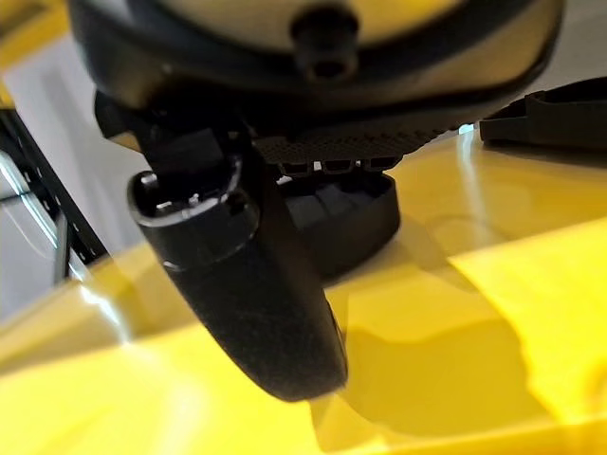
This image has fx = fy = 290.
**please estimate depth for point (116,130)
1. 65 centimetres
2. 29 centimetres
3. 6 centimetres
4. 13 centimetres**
3

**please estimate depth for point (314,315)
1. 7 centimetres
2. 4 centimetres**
1

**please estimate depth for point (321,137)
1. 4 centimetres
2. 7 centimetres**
2

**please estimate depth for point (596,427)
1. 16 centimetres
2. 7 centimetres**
2

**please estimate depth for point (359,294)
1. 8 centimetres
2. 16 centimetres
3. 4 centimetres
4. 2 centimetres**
2

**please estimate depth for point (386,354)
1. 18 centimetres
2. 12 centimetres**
2

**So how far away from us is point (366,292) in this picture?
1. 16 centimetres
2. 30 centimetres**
1

